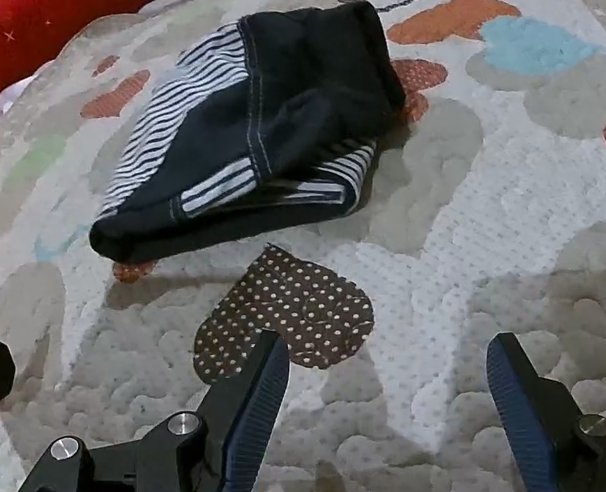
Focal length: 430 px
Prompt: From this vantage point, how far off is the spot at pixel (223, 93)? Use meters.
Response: about 0.218 meters

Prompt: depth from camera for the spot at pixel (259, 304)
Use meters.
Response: about 0.184 meters

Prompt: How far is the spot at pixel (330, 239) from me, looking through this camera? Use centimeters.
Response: about 19.6 centimeters

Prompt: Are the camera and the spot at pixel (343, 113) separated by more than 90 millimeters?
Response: yes

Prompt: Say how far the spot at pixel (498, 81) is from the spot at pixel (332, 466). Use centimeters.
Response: about 23.9 centimeters

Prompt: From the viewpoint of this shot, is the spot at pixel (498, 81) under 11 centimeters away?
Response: no

